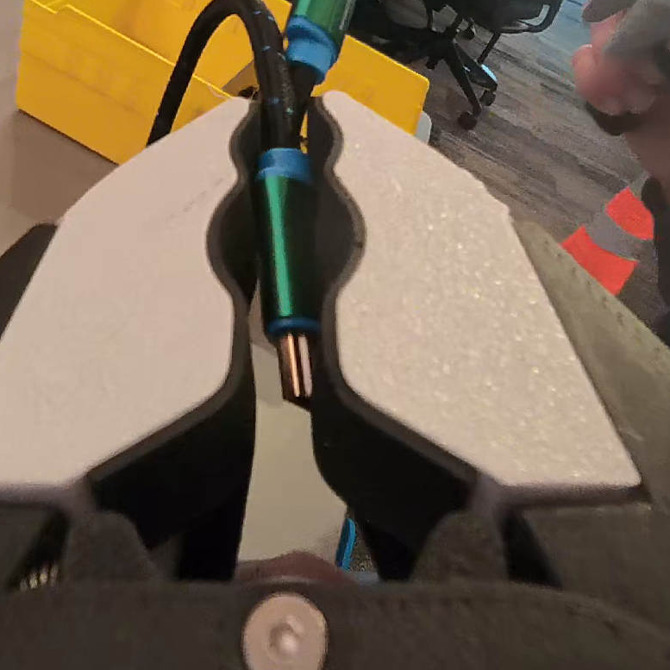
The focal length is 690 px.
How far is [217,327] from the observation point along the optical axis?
80mm

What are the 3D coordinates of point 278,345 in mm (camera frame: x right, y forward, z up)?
(-9, 114, 0)

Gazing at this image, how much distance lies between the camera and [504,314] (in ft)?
0.273

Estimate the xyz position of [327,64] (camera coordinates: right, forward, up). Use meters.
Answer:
(-0.001, 0.132, 0.055)

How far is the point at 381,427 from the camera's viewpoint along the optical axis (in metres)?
0.072

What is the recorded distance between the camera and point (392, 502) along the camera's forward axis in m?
0.077

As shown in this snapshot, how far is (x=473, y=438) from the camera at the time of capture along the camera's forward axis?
0.236 ft

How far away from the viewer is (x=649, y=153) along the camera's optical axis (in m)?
0.366

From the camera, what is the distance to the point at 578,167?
9.508 feet

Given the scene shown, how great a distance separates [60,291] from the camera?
0.082 metres

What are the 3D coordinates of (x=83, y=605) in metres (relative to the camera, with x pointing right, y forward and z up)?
(-0.019, 0.056, -0.019)

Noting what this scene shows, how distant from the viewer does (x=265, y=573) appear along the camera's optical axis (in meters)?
0.354
